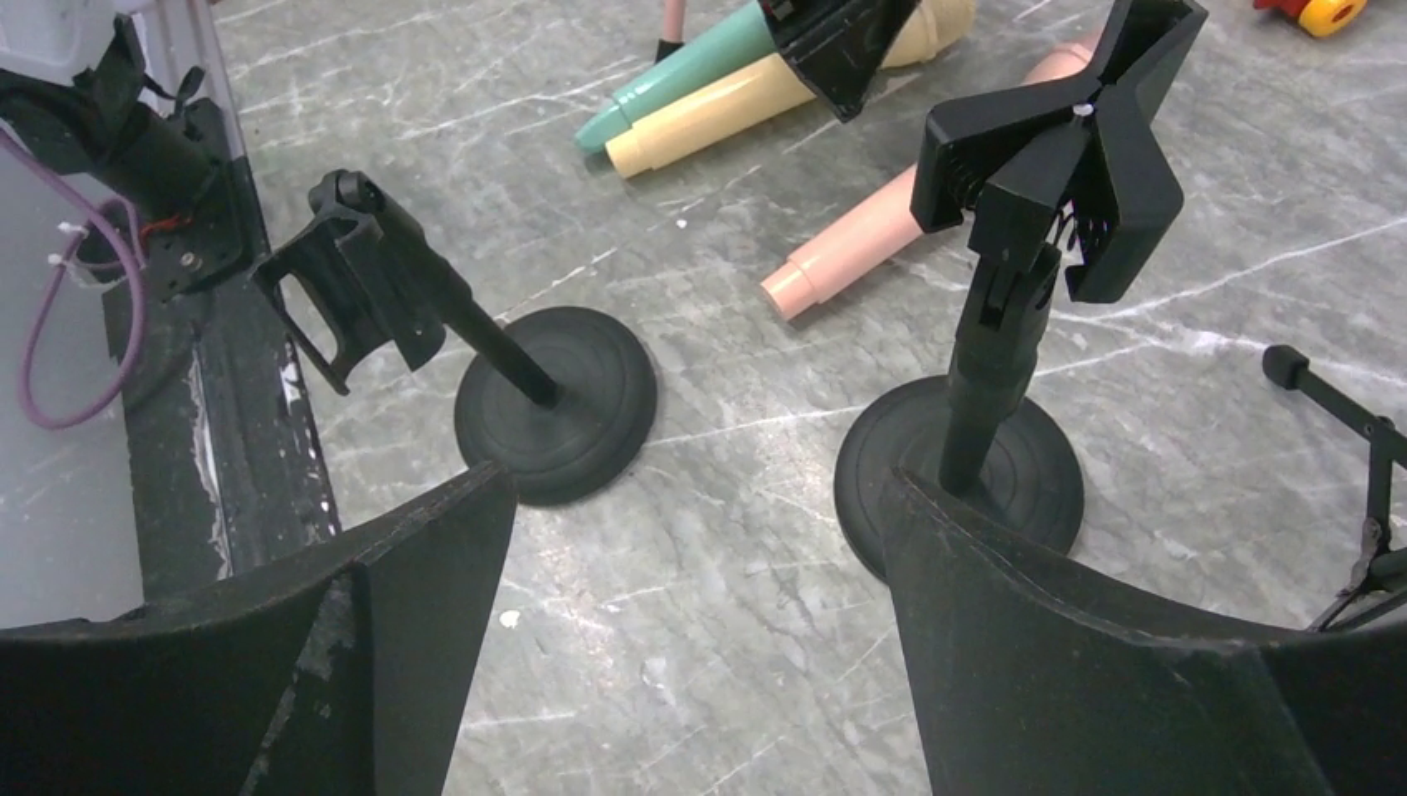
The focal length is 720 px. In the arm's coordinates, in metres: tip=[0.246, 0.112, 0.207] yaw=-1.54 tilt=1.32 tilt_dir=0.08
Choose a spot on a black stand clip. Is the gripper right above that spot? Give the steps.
Black stand clip: pixel (1374, 584)
Where the gripper would land: (800, 624)
Error right in the picture: about 0.220 m
Error up in the picture: about 0.004 m
Picture right, in the arm's axes = (cos(yaw), sin(yaw)) = (cos(-1.54), sin(-1.54)) = (0.031, -1.000)
Picture up, in the arm's axes = (-sin(yaw), cos(yaw)) = (1.000, 0.031)
Move = error right * picture right + error up * picture up = 0.220 * (0.031, -1.000) + 0.004 * (1.000, 0.031) = (0.011, -0.220) m
Goal = tip + move = (0.246, 0.112) + (0.011, -0.220) = (0.257, -0.108) m
Length of the move = sqrt(0.011^2 + (-0.220)^2) = 0.220 m
Lined up (within 0.02 m)? 0.220 >= 0.02, so no
